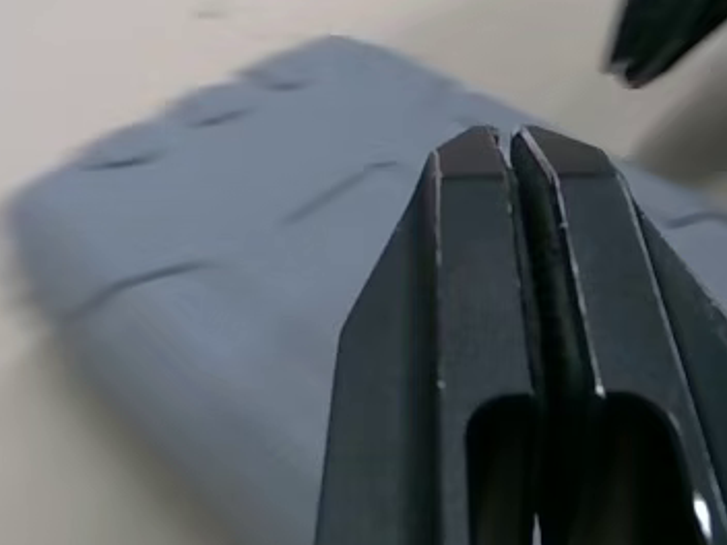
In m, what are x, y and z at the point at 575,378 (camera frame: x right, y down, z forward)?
(0.016, 0.008, 0.060)

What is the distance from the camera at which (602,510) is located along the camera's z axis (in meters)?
0.062

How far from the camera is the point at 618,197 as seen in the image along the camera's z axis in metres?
0.072

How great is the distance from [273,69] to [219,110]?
25mm

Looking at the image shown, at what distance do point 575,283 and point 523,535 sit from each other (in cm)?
2.1

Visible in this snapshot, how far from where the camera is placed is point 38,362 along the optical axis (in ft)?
0.711

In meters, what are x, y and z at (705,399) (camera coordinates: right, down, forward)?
(0.025, 0.009, 0.058)

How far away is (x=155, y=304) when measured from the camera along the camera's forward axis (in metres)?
0.163

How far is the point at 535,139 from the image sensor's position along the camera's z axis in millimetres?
85

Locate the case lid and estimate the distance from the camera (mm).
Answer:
(215,223), 174 mm

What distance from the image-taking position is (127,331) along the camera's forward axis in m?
0.165

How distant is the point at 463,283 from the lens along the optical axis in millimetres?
65

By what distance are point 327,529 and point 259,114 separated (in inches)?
6.38

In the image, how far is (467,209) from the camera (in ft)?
0.232
